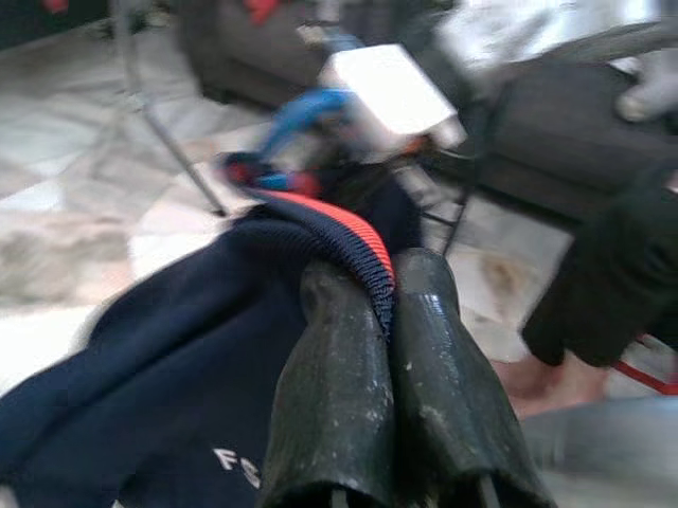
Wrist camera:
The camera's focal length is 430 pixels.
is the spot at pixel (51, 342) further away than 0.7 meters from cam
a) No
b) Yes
b

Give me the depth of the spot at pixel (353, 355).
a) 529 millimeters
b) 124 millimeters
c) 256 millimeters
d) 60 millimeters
d

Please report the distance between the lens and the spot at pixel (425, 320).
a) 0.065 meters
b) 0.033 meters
a

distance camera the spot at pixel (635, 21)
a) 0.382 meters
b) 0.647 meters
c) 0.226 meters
c

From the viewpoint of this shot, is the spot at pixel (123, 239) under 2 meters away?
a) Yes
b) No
a

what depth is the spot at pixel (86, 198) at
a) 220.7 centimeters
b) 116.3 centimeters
b

